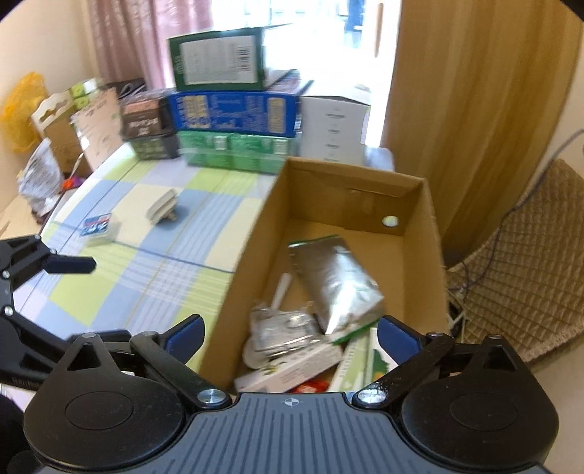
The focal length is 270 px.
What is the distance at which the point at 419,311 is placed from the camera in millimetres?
326

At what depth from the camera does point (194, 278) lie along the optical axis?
1.449 feet

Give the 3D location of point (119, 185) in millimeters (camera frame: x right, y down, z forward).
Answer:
(-448, -180, 605)

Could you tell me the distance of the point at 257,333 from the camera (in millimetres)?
335

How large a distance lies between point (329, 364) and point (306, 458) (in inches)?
11.71

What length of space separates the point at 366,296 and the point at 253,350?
0.538 feet

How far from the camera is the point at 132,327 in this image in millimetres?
379

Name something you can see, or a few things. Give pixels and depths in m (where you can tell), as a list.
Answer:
- silver foil pouch (336, 281): 0.373 m
- quilted chair (526, 263)
- open cardboard box (420, 219): 0.383 m
- white box (334, 128): 0.496 m

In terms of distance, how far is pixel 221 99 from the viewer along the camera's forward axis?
1.589 ft

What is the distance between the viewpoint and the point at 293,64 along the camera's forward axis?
55.3 centimetres

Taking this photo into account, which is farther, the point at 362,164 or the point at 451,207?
the point at 451,207

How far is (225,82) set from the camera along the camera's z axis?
452 millimetres

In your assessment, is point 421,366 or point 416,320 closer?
point 421,366

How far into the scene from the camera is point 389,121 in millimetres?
618

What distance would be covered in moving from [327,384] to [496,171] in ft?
2.526

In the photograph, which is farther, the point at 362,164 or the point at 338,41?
the point at 338,41

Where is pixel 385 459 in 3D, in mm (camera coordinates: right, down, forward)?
(18, 39, 38)

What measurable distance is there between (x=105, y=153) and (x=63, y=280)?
3.651ft
